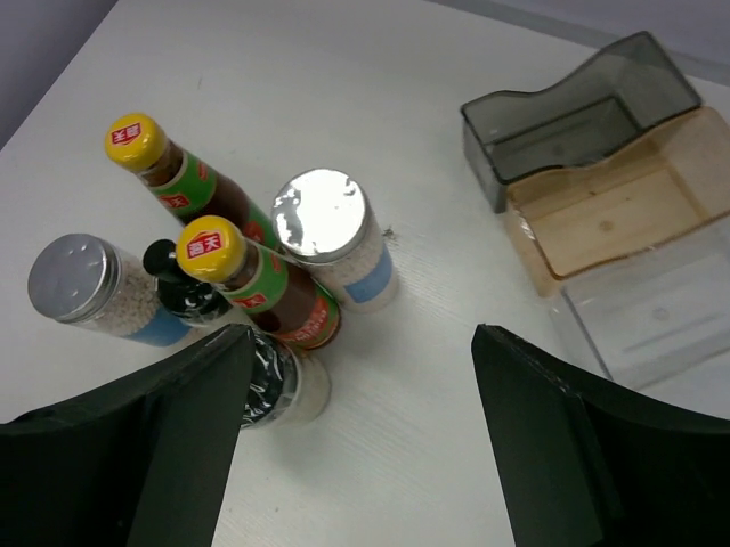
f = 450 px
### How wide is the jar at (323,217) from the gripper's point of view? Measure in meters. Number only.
0.053

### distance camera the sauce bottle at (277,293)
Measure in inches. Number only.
10.6

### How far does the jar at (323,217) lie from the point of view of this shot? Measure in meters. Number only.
0.259

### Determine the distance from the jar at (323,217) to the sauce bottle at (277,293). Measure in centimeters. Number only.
5.3

